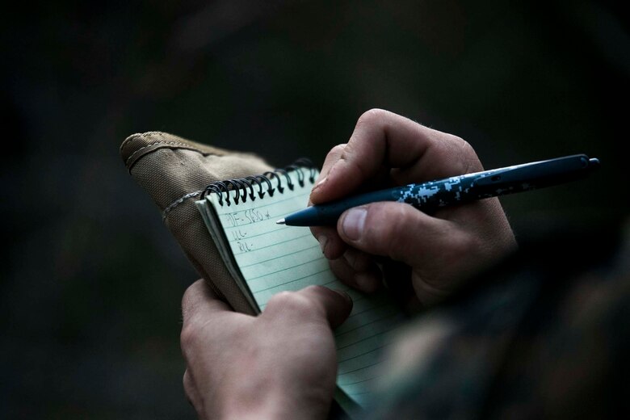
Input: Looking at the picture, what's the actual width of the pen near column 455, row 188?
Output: 1.1 cm.
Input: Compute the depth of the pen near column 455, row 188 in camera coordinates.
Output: 37.6 cm.
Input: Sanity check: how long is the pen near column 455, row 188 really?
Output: 13.5 cm.
